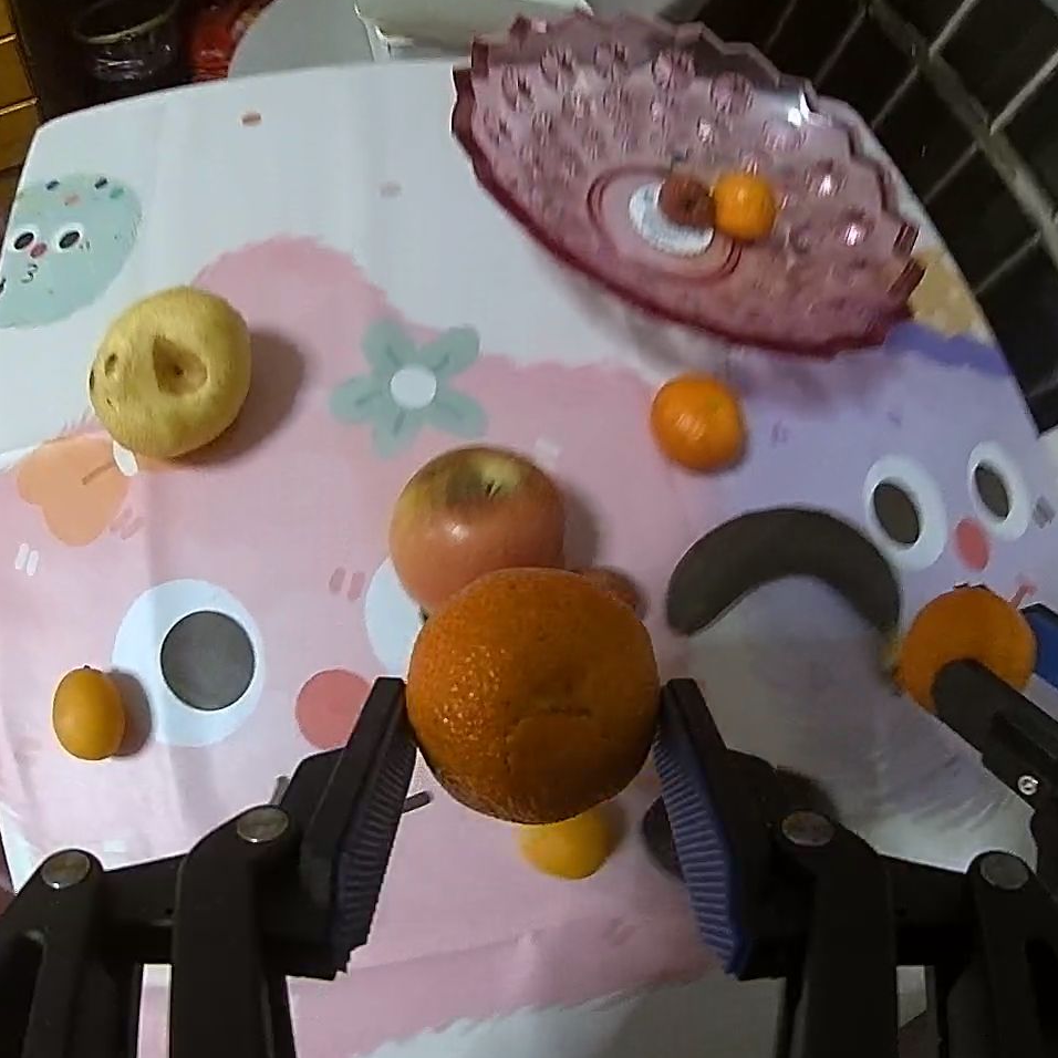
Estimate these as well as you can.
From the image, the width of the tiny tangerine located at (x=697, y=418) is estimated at 4 cm.
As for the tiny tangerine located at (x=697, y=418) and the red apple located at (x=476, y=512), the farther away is the tiny tangerine.
